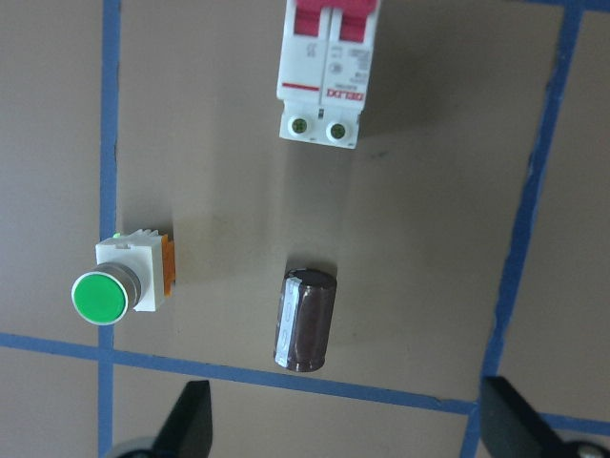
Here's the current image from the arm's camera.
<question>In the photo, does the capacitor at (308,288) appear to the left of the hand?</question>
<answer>yep</answer>
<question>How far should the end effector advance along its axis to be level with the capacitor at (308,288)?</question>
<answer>3.2in</answer>
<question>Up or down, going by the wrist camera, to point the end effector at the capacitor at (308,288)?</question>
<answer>up</answer>
